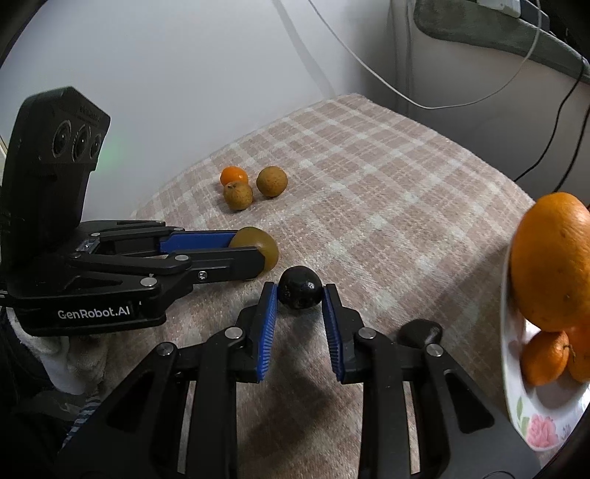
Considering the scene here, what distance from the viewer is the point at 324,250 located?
0.511 ft

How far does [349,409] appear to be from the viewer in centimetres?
9.1

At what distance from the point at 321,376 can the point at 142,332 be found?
0.138 m

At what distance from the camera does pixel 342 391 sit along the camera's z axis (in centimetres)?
9.8

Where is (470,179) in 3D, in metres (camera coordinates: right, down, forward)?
(0.161, -0.049, 0.162)

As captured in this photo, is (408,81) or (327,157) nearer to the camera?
(327,157)

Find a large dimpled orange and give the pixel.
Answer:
(549, 261)

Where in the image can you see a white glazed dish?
[545, 427]

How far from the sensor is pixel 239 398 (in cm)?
10.3

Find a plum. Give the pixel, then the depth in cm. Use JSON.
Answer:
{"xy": [299, 287], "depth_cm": 11.5}

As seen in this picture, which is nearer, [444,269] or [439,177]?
[444,269]

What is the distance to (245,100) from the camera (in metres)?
0.250

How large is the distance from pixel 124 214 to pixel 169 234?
19.0cm

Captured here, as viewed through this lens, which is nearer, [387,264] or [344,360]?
[344,360]

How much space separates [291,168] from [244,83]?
14.0cm

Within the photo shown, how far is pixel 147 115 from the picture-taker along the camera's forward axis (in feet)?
0.632

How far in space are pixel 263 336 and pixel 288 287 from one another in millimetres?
42

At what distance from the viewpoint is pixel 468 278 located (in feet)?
0.388

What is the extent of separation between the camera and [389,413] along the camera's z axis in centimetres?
4.1

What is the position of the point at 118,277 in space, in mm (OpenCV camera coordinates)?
(-72, 18, 69)
